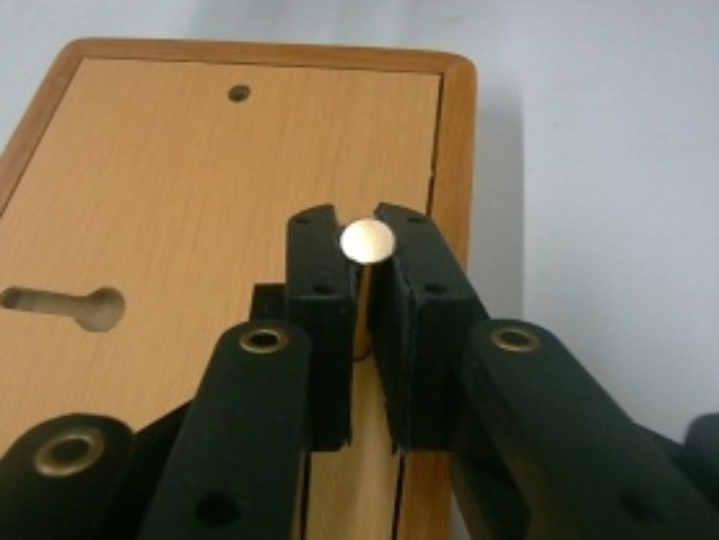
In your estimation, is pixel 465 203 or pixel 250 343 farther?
pixel 465 203

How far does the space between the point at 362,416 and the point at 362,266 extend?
0.029 meters

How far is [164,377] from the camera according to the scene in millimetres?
102

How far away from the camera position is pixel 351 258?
0.093 meters

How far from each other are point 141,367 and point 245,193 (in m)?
0.046

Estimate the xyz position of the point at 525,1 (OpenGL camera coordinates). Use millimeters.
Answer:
(53, 86, -185)

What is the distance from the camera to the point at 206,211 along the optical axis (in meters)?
0.124

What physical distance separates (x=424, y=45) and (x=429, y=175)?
0.267ft

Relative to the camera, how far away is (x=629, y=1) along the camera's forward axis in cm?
16.8

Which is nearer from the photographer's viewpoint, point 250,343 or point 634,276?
point 250,343

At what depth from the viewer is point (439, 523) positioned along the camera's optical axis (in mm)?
97

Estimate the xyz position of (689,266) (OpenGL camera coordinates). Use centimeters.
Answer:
(7.0, 0.1, -12.4)

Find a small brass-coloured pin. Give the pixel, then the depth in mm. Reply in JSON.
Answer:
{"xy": [367, 240], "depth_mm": 96}

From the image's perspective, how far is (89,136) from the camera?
0.442ft

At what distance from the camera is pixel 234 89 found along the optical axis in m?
0.147

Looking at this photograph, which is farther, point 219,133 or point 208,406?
point 219,133

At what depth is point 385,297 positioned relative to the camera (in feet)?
0.310
